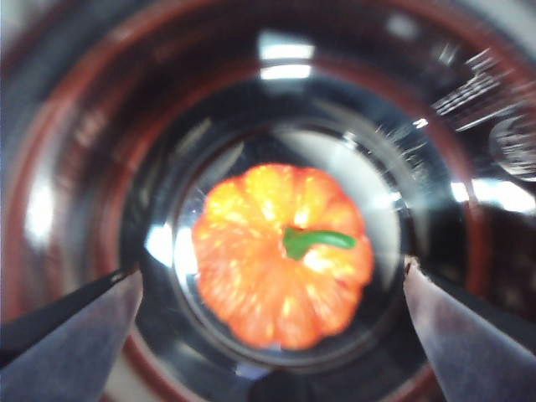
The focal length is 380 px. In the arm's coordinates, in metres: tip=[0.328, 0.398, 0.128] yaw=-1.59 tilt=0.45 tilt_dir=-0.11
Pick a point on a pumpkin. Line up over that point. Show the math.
Pumpkin: at (281, 244)
Spot straight below the gripper: (273, 270)
Offset right in the picture ≈ 0.003 m
Offset up in the picture ≈ 0.009 m
Picture right, in the arm's axes = (cos(yaw), sin(yaw)) = (cos(-1.59), sin(-1.59)) = (-0.019, -1.000)
Picture up, in the arm's axes = (-sin(yaw), cos(yaw)) = (1.000, -0.019)
Move = offset right · picture right + offset up · picture up = 0.003 · (-0.019, -1.000) + 0.009 · (1.000, -0.019) = (0.009, -0.003) m
New position = tip + move = (0.328, 0.398) + (0.009, -0.003) = (0.337, 0.395) m
Distance to move = √(0.009² + (-0.003)²) = 0.009 m
Lined up to begin with (within 0.02 m)? 0.009 < 0.02, so yes
